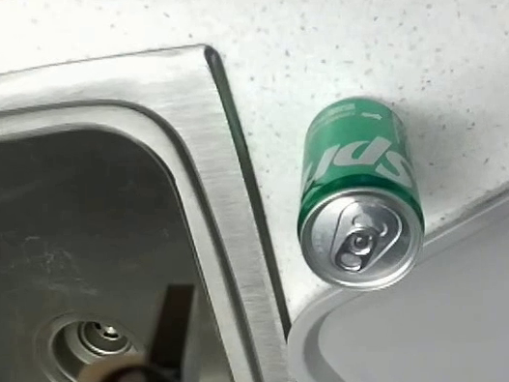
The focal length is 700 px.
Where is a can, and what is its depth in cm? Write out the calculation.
Pixel: (362, 220)
Endpoints: (301, 193), (417, 193)
Apparent size = 417 − 301 = 116 px
Physical size ≈ 5.1 cm
Depth = focal length × physical size ÷ apparent size = 700 × 5.1 ÷ 116 = 30.8 cm
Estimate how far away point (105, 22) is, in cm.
37.9
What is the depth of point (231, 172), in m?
0.416
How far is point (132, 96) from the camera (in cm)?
39.7
